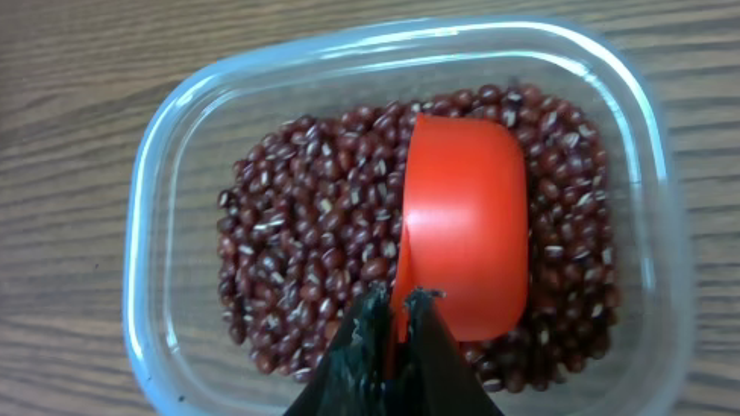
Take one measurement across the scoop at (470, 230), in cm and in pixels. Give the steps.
True size ≈ 3.1 cm
Endpoints: (403, 223), (526, 236)
Size in pixels = √((526 − 403)² + (236 − 223)²) = 124 px
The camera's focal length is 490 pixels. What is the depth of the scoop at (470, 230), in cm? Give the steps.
Distance = focal length × true size ÷ size in pixels = 490 × 3.1 ÷ 124 = 12.2 cm
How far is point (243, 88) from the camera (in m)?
0.160
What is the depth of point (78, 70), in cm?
27.5
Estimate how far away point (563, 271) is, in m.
0.149
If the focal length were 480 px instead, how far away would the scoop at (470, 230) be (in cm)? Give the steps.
Distance = focal length × true size ÷ size in pixels = 480 × 3.1 ÷ 124 = 12.0 cm
